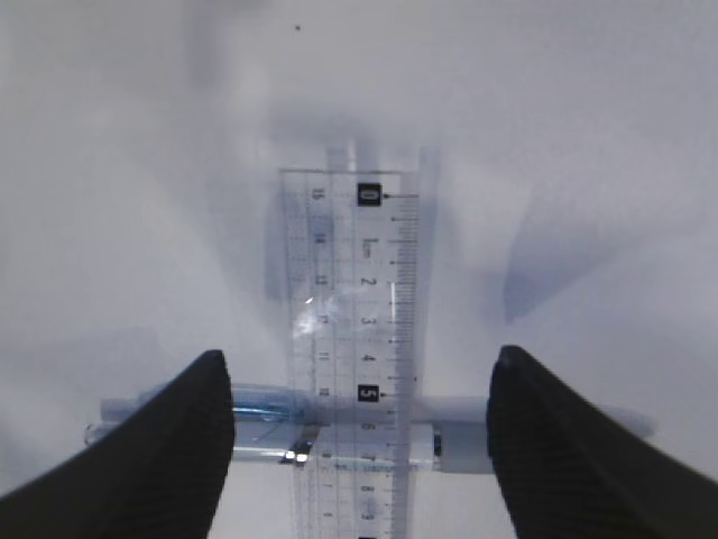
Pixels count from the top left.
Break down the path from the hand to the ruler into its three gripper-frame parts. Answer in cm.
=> Left: 0.1 cm, up: 3.1 cm, forward: 0.7 cm.
